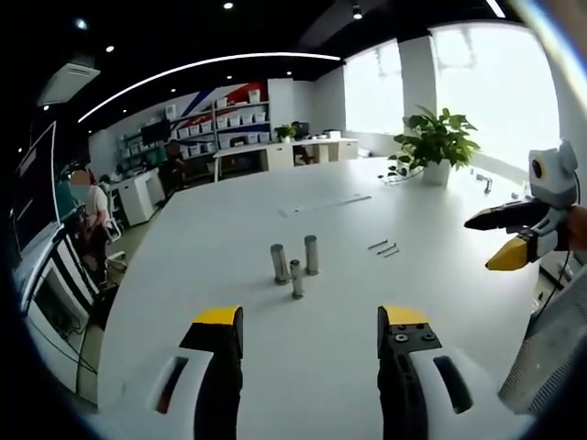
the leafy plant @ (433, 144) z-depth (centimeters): 64
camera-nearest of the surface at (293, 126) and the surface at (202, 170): surface at (293, 126)
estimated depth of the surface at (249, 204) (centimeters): 62
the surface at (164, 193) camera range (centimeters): 314
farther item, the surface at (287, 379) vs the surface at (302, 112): surface at (302, 112)
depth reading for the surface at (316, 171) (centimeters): 96
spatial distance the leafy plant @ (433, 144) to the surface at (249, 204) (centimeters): 77
